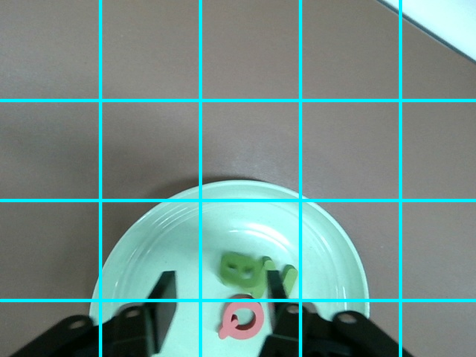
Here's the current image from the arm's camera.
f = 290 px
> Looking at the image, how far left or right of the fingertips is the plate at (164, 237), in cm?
4.2 centimeters to the left
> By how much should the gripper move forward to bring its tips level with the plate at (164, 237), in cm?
4.3 centimeters
